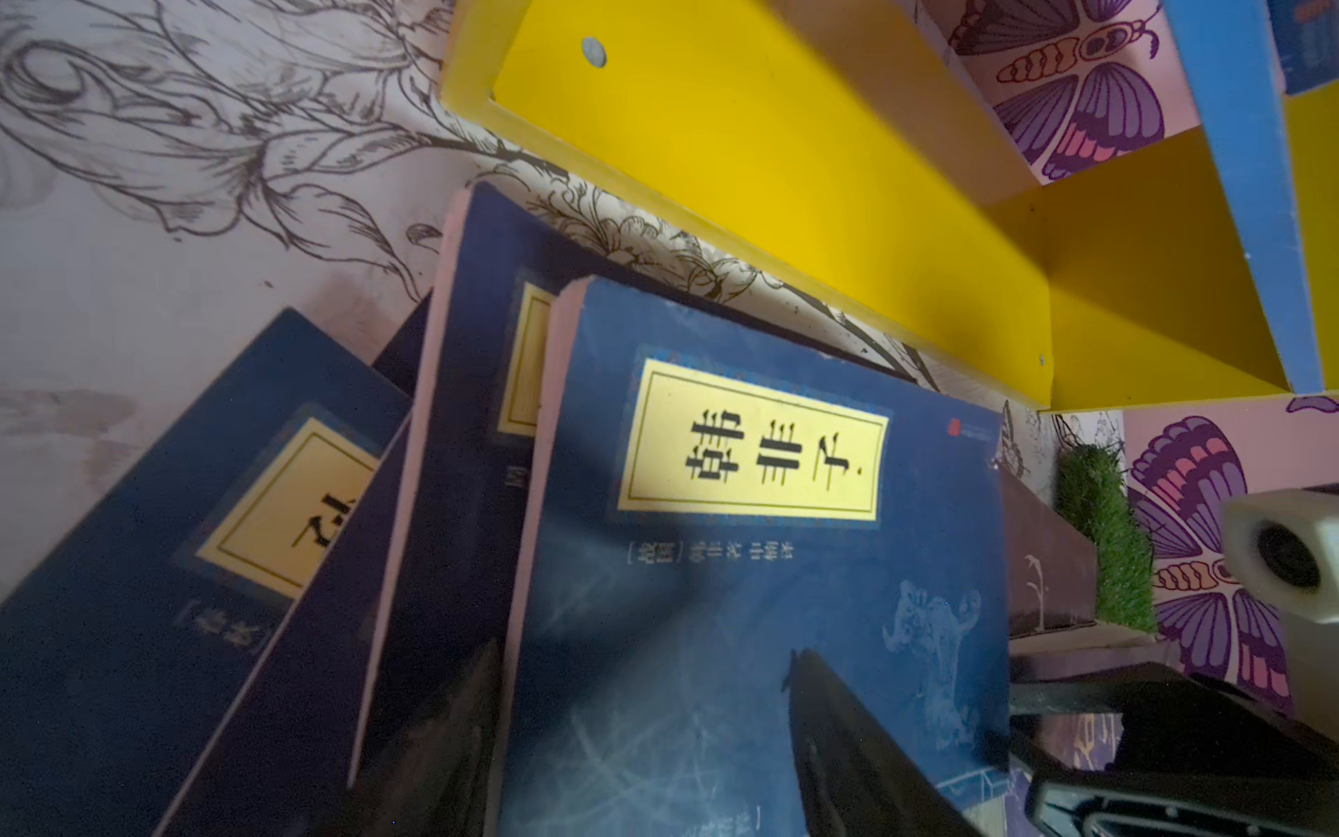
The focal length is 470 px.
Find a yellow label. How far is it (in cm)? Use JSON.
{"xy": [732, 446], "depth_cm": 11.3}
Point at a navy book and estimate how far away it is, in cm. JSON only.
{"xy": [141, 620], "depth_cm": 8.4}
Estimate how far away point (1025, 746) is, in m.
0.169
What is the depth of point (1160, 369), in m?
0.356
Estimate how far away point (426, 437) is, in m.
0.086
